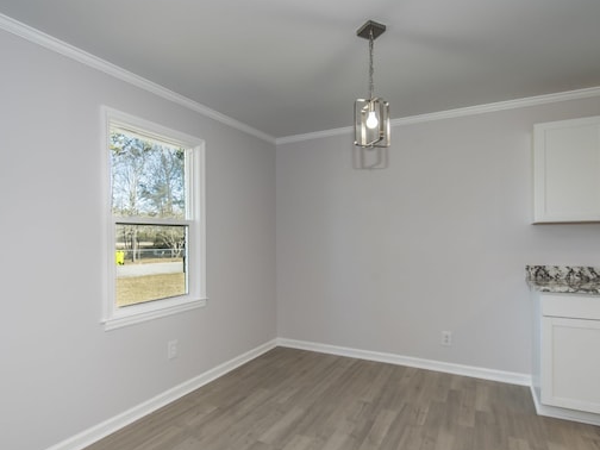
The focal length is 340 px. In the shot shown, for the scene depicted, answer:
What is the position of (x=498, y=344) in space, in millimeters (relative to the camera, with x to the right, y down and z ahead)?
(1814, 1093, 3007)

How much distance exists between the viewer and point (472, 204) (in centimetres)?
315

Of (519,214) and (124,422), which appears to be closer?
(124,422)

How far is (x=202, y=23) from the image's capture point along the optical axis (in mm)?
1970

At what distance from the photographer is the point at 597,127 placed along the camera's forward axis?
2479 millimetres

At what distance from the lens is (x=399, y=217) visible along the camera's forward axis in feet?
11.4

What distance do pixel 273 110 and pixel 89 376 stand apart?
8.41ft

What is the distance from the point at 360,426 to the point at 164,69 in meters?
2.88

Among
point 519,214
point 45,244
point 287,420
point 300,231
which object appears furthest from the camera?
point 300,231

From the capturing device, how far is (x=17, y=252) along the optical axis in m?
1.95

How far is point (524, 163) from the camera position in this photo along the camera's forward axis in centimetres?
295

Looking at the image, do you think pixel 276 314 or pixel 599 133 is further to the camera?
pixel 276 314

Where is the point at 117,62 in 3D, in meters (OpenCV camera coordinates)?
(-1.24, -1.11, 2.40)

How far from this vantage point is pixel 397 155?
349cm

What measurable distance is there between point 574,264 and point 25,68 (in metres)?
4.11

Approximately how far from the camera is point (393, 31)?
199 cm

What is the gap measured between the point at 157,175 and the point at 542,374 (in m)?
3.30

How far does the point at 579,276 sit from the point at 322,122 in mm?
2713

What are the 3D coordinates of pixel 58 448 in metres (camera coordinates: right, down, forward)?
(-1.44, 1.34, 2.07)

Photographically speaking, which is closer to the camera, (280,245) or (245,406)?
(245,406)

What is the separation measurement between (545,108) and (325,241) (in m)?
2.40

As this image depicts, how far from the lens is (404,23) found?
1910mm

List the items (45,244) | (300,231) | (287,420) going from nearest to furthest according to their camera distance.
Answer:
(45,244), (287,420), (300,231)
